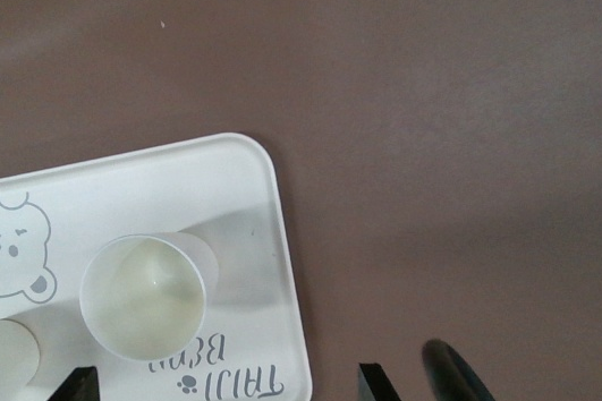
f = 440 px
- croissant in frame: no
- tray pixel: (231, 182)
